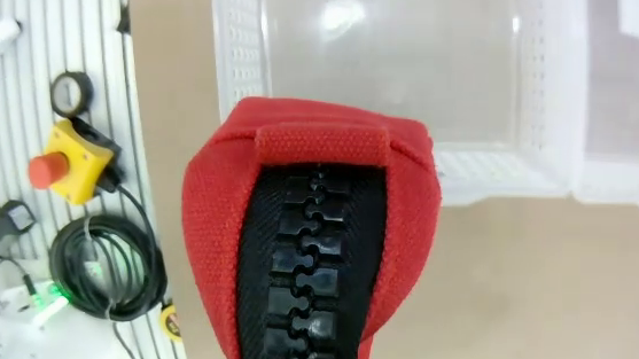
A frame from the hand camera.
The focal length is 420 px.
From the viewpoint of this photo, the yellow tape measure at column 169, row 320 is 21 in away.
